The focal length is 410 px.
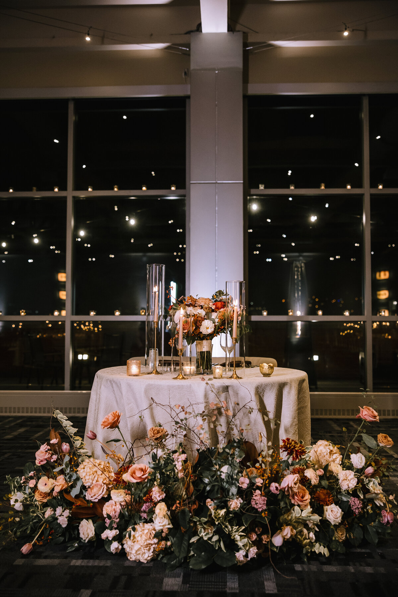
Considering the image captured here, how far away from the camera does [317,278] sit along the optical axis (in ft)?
15.6

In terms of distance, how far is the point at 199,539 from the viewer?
1.63 metres

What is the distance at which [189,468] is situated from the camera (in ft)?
5.54

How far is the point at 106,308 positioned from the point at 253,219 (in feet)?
6.68

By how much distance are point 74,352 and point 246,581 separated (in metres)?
3.65

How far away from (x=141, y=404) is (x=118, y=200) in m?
3.43

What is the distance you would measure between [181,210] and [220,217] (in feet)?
2.16

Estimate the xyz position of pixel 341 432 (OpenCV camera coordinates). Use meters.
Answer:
(1.31, 1.24, 3.75)

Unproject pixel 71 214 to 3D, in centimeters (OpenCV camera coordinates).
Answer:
(-149, -98, 475)

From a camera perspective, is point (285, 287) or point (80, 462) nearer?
point (80, 462)

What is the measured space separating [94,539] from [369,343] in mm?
3783

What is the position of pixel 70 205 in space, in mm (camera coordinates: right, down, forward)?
(-1511, -1087, 4754)

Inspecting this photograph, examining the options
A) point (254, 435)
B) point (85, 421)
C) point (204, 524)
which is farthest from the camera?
point (85, 421)

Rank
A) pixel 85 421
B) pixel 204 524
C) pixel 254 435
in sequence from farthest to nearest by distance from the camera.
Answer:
pixel 85 421 > pixel 254 435 > pixel 204 524

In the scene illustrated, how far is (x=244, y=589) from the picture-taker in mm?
1527

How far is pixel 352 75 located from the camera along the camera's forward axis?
15.0 ft

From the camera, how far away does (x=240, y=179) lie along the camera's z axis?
4.34m

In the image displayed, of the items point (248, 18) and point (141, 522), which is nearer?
point (141, 522)

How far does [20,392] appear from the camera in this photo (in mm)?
4637

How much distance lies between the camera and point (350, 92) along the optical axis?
454 cm

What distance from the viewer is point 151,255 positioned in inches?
191

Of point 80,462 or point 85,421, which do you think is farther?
point 85,421

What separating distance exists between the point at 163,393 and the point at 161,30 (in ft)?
14.0
